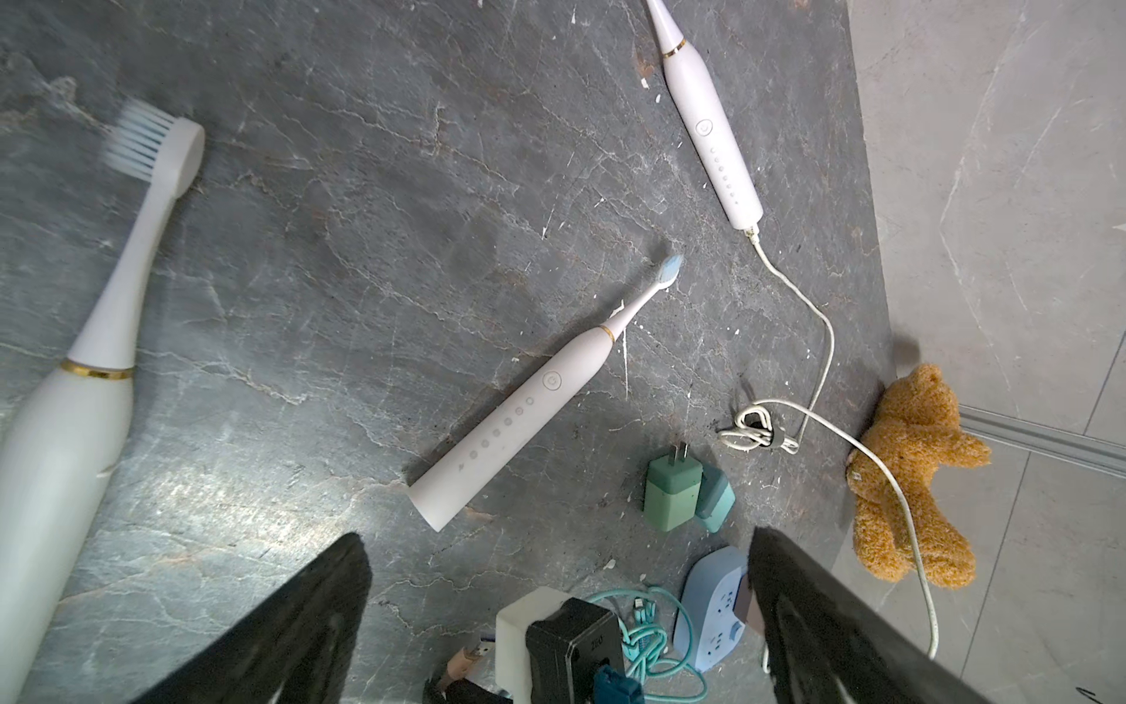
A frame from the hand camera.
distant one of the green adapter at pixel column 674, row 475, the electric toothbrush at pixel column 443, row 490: green adapter
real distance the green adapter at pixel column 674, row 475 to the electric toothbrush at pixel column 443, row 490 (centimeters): 18
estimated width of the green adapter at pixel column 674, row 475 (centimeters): 4
